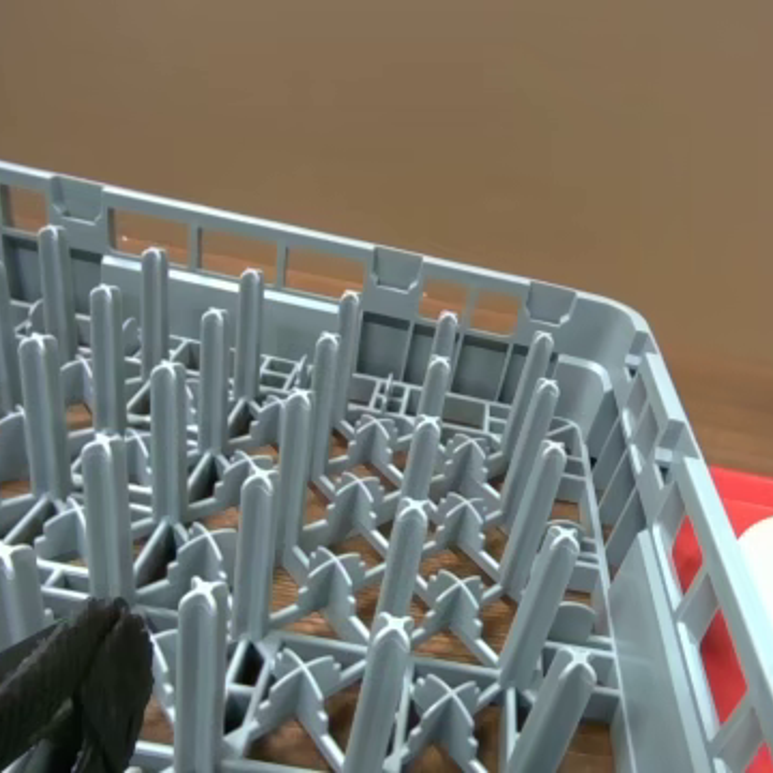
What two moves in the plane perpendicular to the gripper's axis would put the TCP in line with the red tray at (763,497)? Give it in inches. 6.9 inches right, 7.1 inches down
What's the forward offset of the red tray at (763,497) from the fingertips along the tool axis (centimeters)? 29.2 centimeters
